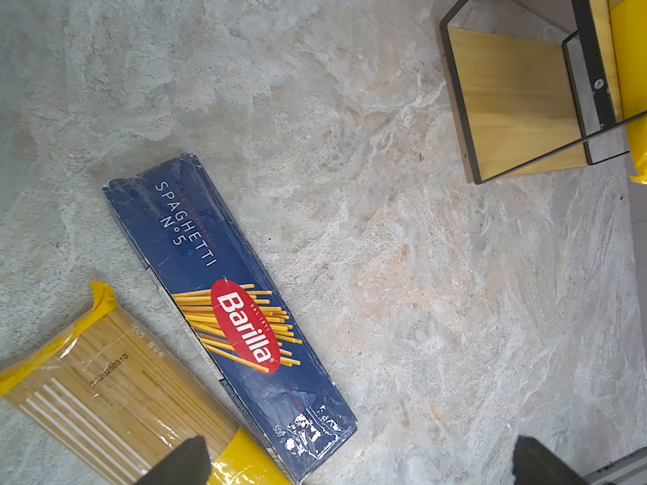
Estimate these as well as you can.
Input: Is the distance from the camera to point (54, 102) greater than the distance to point (50, 375)? Answer yes or no.
Output: yes
Input: From the camera's point of view, how much farther is point (443, 22) than point (335, 322)?
Output: about 0.113 m
Input: I'd like the distance from the camera to point (552, 460).
Output: about 0.072 m
Input: Estimate how far from the lens point (339, 402) is.
Output: about 0.300 m
Input: Judge whether point (290, 9) lies more than 0.2 m away from the camera. Answer yes or no.
Output: yes
Input: Point (54, 102) is how far from point (335, 322)?
Output: about 0.289 m
Input: What's the 3D distance point (552, 460) to point (290, 9)?
Output: about 0.432 m
